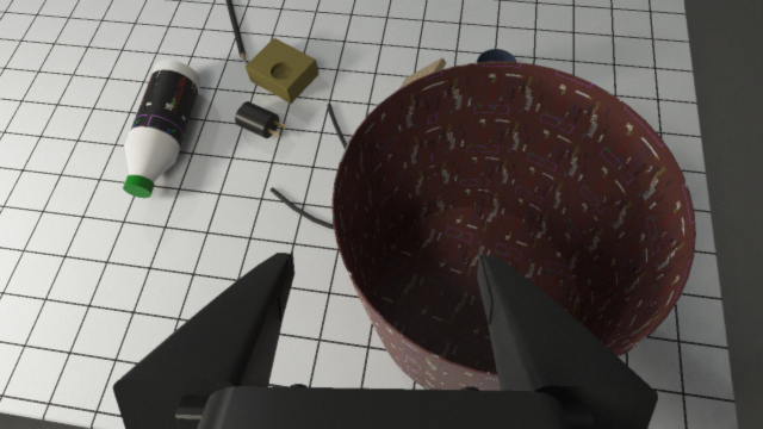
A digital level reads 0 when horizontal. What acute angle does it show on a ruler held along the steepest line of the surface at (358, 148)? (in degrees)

About 87 degrees.

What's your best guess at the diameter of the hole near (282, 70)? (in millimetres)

About 29 mm.

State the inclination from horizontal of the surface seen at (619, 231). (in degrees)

About 86 degrees.

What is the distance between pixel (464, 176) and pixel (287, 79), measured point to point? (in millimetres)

About 260 mm.

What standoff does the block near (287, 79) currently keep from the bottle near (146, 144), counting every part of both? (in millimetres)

About 56 mm.

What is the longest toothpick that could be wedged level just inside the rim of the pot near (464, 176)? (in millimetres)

About 238 mm.

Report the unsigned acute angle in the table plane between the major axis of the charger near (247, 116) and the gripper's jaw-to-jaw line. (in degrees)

About 28 degrees.

